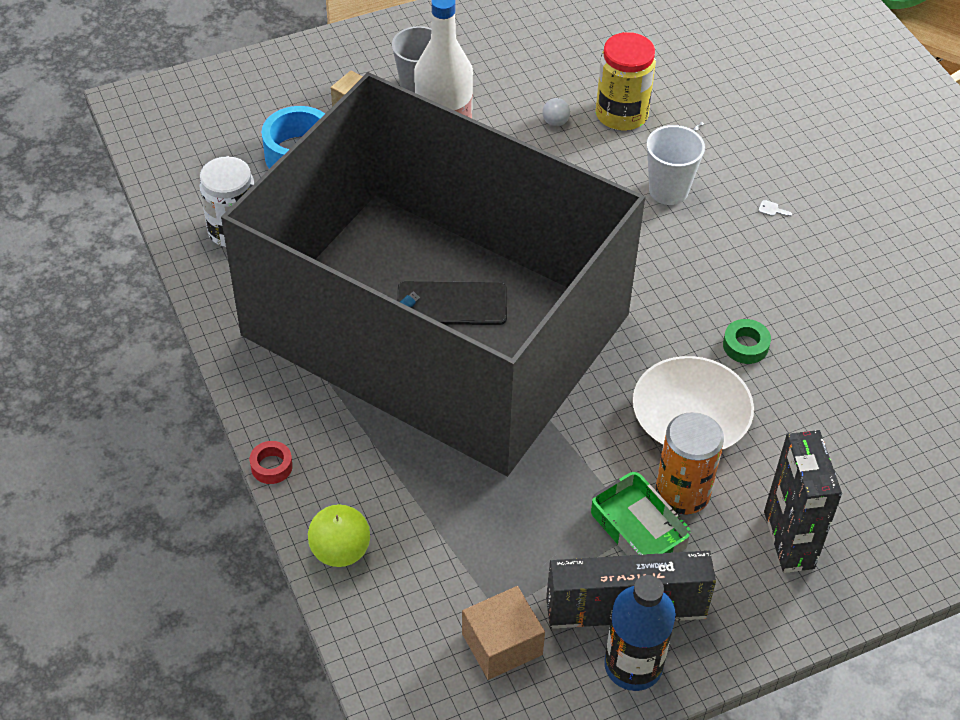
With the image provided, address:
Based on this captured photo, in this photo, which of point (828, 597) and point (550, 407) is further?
point (550, 407)

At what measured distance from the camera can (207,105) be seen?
225.8 cm

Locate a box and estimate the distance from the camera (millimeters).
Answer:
[503, 632], 1681 millimeters

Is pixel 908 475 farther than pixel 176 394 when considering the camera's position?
No

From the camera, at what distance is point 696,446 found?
5.751ft

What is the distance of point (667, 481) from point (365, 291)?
41.0 centimetres

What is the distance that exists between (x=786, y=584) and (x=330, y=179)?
764mm

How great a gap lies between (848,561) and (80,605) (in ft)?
4.542

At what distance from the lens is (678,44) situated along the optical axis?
7.732 ft

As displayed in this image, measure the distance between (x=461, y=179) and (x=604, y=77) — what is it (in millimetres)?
300

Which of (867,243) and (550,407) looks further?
(867,243)

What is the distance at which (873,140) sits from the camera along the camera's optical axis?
223.5cm

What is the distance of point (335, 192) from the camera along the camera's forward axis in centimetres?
204.0

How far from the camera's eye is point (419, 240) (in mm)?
2099

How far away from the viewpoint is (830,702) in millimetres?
2543

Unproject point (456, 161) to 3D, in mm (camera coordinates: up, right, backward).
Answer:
(254, -30, -1999)

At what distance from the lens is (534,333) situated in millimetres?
1723

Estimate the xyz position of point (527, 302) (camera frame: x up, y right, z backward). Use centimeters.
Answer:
(7.5, 6.2, -203.5)
